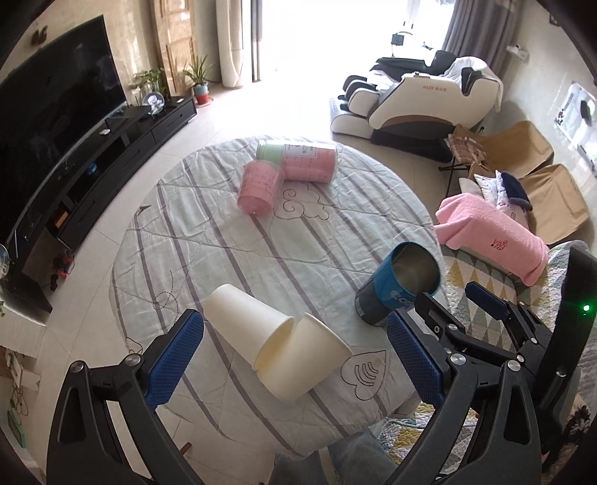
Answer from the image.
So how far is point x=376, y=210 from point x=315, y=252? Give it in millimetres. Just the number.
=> 140
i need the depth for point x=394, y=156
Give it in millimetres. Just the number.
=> 1598
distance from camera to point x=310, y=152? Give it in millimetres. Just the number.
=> 351
